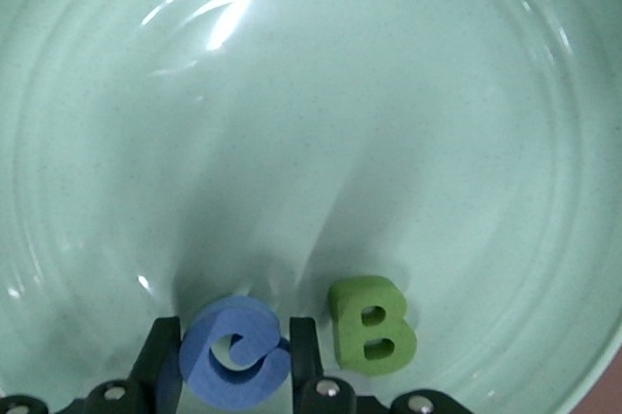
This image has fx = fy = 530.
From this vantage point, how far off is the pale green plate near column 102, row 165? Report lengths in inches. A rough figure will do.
6 inches.
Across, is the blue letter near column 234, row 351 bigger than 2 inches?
No.
